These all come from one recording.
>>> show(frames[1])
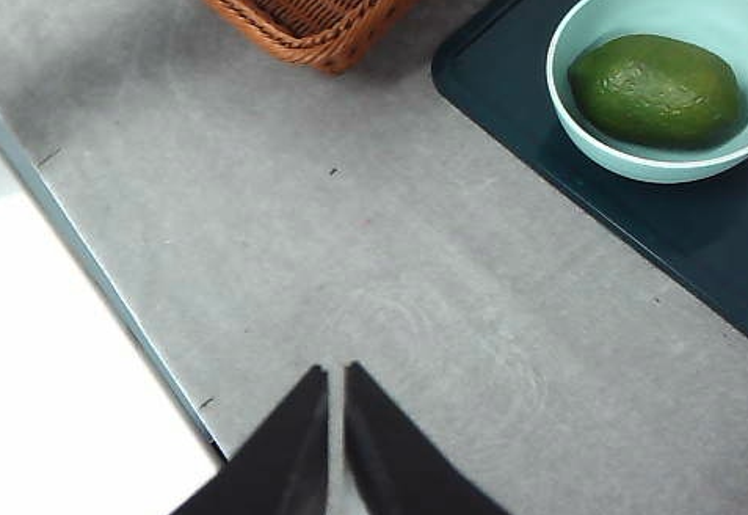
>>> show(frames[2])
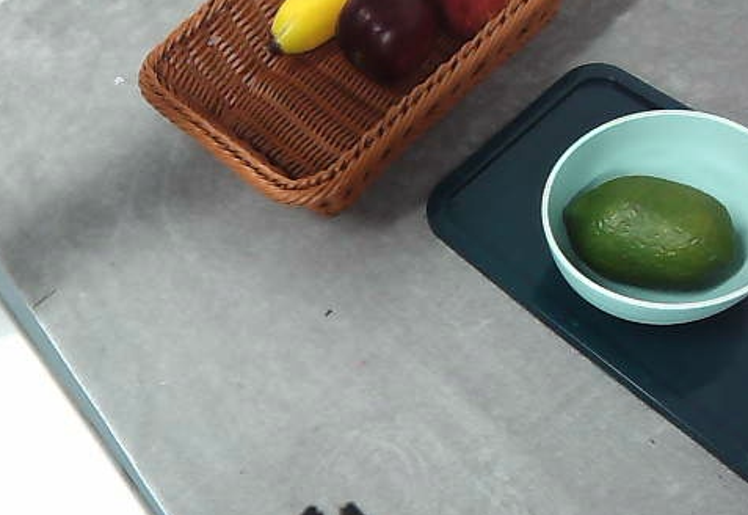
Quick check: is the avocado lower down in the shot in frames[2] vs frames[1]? yes
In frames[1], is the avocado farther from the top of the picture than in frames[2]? no
